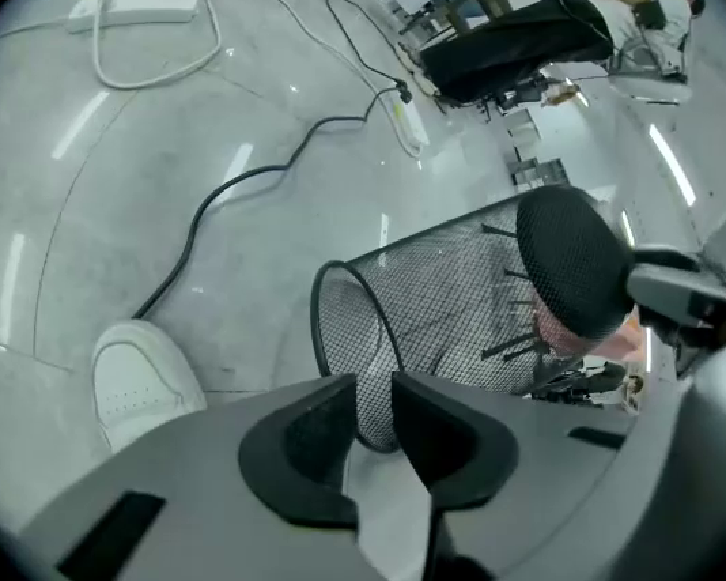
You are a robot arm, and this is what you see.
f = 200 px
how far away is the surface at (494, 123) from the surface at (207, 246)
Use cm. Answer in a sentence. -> The vector from the surface at (207, 246) to the surface at (494, 123) has a length of 483 centimetres.
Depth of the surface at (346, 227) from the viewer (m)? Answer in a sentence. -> The surface at (346, 227) has a depth from the camera of 0.33 metres.
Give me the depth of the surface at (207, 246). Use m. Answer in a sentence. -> The estimated depth of the surface at (207, 246) from the camera is 0.19 metres.
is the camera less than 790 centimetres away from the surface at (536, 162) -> yes
